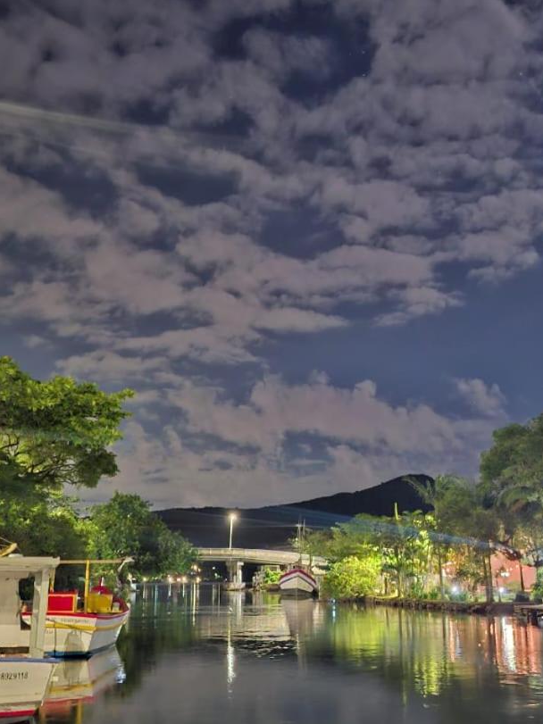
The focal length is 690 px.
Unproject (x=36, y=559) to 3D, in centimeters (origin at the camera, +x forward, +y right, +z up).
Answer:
(1810, -624, -526)

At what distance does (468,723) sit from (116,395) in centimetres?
1448

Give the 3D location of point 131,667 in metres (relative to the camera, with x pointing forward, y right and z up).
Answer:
(30.07, -6.21, -13.61)

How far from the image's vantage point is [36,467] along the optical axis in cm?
2398

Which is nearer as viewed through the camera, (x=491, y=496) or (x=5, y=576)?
(x=5, y=576)

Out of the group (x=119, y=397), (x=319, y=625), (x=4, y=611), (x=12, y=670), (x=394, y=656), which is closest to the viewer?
(x=12, y=670)

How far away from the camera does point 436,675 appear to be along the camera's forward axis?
27171 millimetres

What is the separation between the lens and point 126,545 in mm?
74106

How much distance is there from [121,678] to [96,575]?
1165 inches

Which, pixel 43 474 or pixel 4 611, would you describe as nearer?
pixel 4 611

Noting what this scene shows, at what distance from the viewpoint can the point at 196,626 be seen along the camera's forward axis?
5588 centimetres

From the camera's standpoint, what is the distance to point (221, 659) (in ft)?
110

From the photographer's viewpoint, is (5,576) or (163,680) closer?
(5,576)

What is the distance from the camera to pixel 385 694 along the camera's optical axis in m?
23.1

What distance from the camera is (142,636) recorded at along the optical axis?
45.7 m

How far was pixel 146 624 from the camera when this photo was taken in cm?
5704

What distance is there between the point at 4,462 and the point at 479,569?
62756 mm

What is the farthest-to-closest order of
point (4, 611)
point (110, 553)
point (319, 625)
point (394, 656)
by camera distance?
point (110, 553), point (319, 625), point (394, 656), point (4, 611)

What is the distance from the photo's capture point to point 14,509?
21.3m

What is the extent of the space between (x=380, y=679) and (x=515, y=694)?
18.2 ft

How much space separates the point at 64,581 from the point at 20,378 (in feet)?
108

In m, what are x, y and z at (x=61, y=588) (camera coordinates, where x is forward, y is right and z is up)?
(48.92, -15.11, -16.37)

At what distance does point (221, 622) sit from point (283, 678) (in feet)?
118
